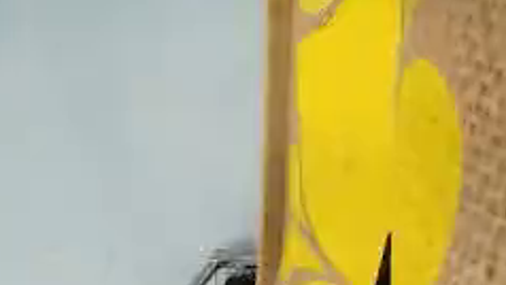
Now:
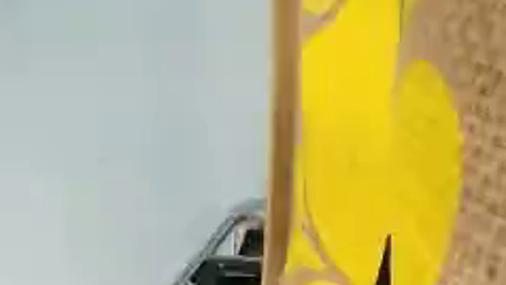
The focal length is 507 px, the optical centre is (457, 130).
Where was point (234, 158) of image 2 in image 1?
[187, 223]
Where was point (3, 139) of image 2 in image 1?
out of view
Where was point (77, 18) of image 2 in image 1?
out of view
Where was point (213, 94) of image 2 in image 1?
[152, 161]
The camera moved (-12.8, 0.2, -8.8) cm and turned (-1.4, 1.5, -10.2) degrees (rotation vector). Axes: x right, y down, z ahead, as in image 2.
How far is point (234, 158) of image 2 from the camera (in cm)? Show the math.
Match in image 1: (187, 223)
Lens distortion: small
Without the rotation = (187, 223) rotated by (1.4, -1.5, 10.2) degrees = (159, 161)
Parallax in x = 159 - 234 = -75 px
Pixels from centre = 159 - 457 = -298 px
Depth = (focal length * move right - pixels from centre * move ahead) / parallax = (507 * (-12.8) - (-298) * (-8.8)) / (-75) = (-6489.6 - 2622.4) / (-75) = -9112 / (-75) = 121.5 cm
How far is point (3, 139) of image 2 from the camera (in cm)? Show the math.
Match in image 1: out of view, so can't triangulate
Estimated depth ≈ 114.5 cm
